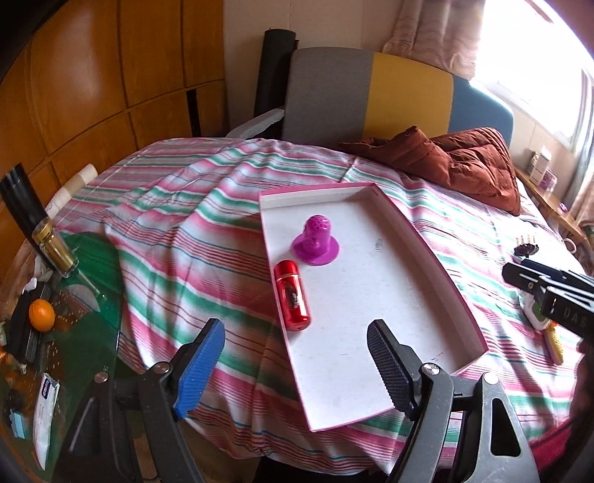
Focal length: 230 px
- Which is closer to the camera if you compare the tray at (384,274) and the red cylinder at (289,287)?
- The red cylinder.
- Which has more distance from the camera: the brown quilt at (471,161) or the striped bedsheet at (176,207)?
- The brown quilt.
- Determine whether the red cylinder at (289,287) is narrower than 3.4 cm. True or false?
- True.
